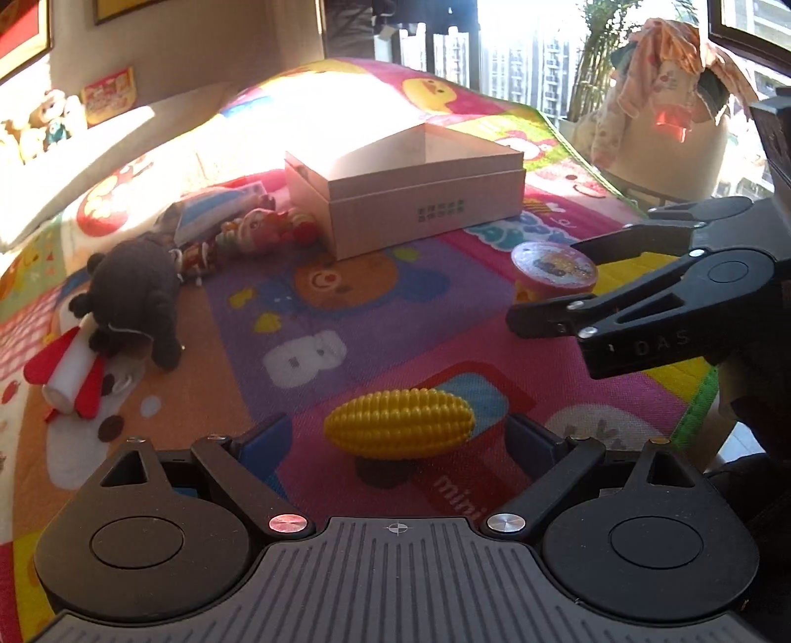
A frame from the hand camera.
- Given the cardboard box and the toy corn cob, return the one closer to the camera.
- the toy corn cob
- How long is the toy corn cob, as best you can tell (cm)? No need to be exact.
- ~6cm
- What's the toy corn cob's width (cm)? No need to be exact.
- ~3cm
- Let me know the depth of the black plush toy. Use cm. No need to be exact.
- ~19cm
